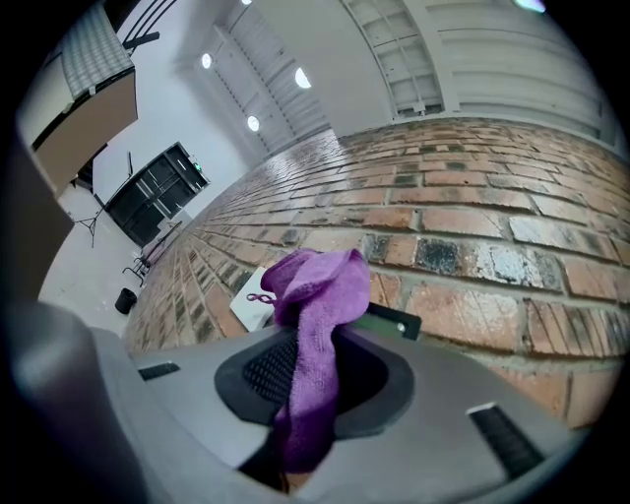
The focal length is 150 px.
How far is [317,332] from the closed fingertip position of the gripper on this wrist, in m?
0.021

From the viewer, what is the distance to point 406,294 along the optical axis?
12.8 cm

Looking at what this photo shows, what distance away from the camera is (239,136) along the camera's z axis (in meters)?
4.431

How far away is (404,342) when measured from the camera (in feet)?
0.222

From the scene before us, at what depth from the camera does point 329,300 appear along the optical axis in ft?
0.310

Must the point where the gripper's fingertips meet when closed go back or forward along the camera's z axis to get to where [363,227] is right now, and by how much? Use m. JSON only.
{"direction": "forward", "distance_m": 0.111}

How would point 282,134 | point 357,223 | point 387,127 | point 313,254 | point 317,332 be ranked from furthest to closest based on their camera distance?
point 282,134 → point 387,127 → point 357,223 → point 313,254 → point 317,332

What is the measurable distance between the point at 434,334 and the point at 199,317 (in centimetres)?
39.8

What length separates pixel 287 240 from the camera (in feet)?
0.958

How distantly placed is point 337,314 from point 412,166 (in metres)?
0.353

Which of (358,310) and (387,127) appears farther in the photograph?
(387,127)

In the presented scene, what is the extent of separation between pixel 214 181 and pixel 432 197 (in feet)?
19.889

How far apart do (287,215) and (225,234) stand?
34.3 cm

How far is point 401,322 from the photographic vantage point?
0.342ft

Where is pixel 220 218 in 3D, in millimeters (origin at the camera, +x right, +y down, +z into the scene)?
(-672, -220, 923)

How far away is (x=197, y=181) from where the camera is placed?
13.013 ft

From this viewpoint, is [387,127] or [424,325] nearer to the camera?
[424,325]

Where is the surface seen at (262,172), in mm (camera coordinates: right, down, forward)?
(-636, -908, 1589)

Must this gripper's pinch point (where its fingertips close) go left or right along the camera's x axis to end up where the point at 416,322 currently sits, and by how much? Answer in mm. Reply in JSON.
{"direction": "right", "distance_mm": 87}

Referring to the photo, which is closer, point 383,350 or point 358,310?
point 383,350

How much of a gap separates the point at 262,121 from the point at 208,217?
489.6 centimetres

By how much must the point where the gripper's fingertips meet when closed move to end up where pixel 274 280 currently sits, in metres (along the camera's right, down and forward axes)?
(-0.029, -0.027, 0.017)

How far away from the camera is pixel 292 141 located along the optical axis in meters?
4.139

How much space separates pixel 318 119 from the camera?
3454mm

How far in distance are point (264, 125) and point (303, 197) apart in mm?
5890

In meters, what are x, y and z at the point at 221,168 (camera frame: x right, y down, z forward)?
(-3.372, -2.892, 4.422)

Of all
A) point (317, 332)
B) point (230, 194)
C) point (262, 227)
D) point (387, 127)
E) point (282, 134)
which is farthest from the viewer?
point (282, 134)
